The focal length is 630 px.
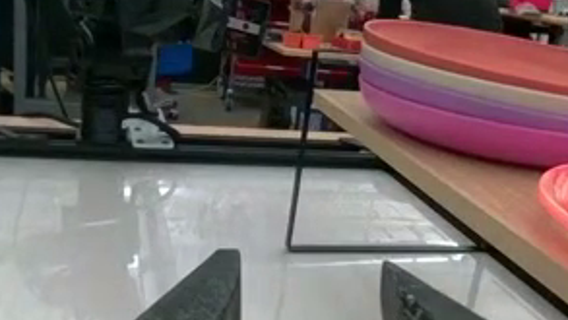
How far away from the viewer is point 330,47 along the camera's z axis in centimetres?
313.9

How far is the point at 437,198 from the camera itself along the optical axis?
32.6 cm

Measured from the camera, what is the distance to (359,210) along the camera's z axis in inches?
26.48

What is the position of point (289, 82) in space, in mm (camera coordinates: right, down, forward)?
(22, -392, 3193)

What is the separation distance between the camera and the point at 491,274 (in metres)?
0.571

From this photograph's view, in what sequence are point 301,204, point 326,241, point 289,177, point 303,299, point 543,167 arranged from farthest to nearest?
point 289,177
point 301,204
point 326,241
point 303,299
point 543,167

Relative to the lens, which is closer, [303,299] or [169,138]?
[303,299]

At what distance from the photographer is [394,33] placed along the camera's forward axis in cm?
44.4

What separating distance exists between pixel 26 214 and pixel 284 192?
274mm

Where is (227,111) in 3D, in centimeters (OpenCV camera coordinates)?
(-34.1, -28.7, 371.3)

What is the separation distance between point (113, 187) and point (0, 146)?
150mm

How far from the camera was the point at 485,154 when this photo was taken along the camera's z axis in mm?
365

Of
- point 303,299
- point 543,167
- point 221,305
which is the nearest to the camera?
point 221,305

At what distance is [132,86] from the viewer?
72.0 centimetres

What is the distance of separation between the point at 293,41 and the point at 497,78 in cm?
286.0

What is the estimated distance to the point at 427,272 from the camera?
557 mm

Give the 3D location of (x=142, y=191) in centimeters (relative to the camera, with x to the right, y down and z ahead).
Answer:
(-14.7, 3.2, 64.0)

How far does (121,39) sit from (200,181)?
17.8cm

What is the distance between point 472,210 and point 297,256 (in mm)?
271

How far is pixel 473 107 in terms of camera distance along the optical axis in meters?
0.346

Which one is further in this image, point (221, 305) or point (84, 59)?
point (84, 59)

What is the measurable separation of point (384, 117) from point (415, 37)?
7.8 cm

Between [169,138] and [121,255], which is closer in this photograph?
[121,255]
